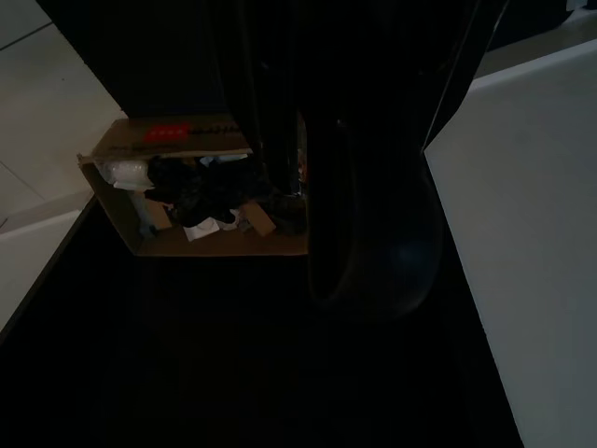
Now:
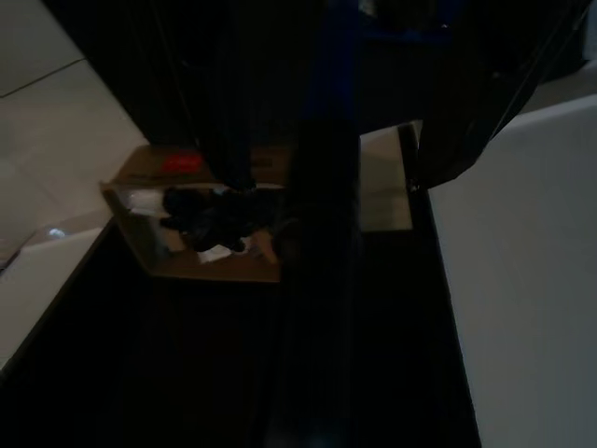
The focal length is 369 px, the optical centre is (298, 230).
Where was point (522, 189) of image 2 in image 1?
[517, 134]
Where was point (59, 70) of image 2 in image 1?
[25, 36]
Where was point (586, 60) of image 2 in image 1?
[570, 11]
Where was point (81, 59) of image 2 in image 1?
[48, 24]
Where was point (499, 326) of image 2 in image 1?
[509, 258]
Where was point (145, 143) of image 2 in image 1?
[124, 116]
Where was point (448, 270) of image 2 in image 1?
[451, 213]
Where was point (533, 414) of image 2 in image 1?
[553, 335]
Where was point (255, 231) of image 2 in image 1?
[243, 204]
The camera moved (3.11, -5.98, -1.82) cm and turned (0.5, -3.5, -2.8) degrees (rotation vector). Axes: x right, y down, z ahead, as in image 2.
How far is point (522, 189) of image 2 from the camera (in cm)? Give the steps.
Same point in image 1: (517, 134)
Lens distortion: small
With the camera's turn undone = (517, 134) rotated by (-0.5, 3.5, 2.8) degrees = (553, 145)
Parallax in y = 145 - 189 = -44 px
Pixels from centre = 145 - 230 = -85 px
Depth = (focal length * move down - pixels from centre * move ahead) / parallax = (369 * (-5.98) - (-85) * (-1.82)) / (-44) = (-2206.62 - 154.7) / (-44) = -2361.32 / (-44) = 53.7 cm
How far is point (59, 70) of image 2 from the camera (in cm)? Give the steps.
Same point in image 1: (25, 36)
Lens distortion: small
With the camera's turn undone = (25, 36) rotated by (-0.5, 3.5, 2.8) degrees = (69, 36)
Parallax in y = 36 - 70 = -34 px
Pixels from centre = 36 - 230 = -194 px
Depth = (focal length * move down - pixels from centre * move ahead) / parallax = (369 * (-5.98) - (-194) * (-1.82)) / (-34) = (-2206.62 - 353.08) / (-34) = -2559.7 / (-34) = 75.3 cm
